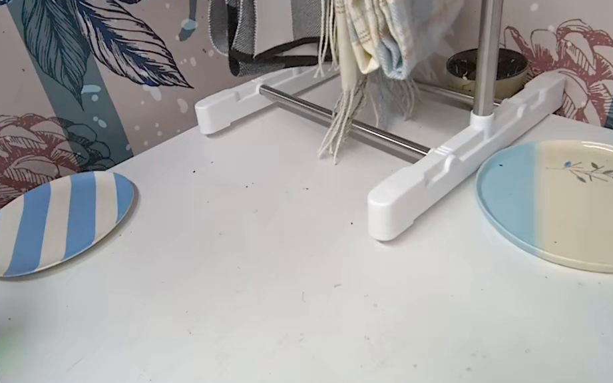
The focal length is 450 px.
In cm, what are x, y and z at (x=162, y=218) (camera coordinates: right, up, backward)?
(-18.3, -3.2, -56.7)

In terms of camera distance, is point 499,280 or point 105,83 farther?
point 105,83

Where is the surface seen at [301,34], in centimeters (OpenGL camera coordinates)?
(-0.6, 15.9, -48.1)

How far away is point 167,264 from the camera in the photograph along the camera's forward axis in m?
0.50

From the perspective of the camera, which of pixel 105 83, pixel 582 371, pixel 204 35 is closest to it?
pixel 582 371

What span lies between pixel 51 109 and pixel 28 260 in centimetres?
24.1

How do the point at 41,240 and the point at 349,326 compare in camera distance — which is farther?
the point at 41,240

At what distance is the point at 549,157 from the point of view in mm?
548

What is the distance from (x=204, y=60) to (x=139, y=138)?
17.4cm

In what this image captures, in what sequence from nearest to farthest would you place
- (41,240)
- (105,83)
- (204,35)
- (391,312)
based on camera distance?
(391,312) < (41,240) < (105,83) < (204,35)

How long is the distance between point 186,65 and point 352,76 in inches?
15.07

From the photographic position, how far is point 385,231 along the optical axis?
0.46m

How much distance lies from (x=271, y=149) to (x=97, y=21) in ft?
1.05

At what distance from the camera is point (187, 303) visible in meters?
0.45

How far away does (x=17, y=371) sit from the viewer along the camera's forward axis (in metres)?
0.41

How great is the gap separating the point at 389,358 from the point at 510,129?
1.086 ft

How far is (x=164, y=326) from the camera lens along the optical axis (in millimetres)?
431

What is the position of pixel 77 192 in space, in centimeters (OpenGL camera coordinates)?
(-32.6, 0.0, -63.4)

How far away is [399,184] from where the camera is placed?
48.0 cm

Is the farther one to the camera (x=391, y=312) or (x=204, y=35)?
(x=204, y=35)

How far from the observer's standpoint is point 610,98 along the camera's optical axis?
24.56 inches

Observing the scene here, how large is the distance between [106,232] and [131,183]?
0.10 metres

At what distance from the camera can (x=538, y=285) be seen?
41.6 centimetres
